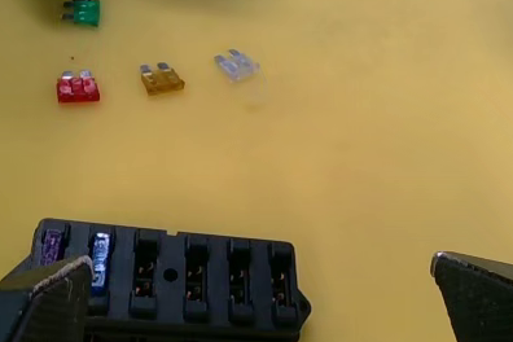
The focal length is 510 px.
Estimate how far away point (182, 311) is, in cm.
16.1
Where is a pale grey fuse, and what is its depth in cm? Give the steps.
Pixel: (235, 64)
Opposite edges: (226, 54), (249, 77)
Size in the image = sqrt((249 - 226)^2 + (77 - 54)^2) = 33 px
Physical size ≈ 1.7 cm
Distance = focal length * physical size / size in the image = 510 * 1.7 / 33 = 26.3 cm
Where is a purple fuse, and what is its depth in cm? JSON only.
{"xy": [53, 244], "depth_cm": 16.8}
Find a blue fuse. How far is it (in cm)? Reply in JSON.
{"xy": [100, 250], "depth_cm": 16.6}
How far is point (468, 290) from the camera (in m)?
0.091
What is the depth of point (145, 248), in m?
0.171
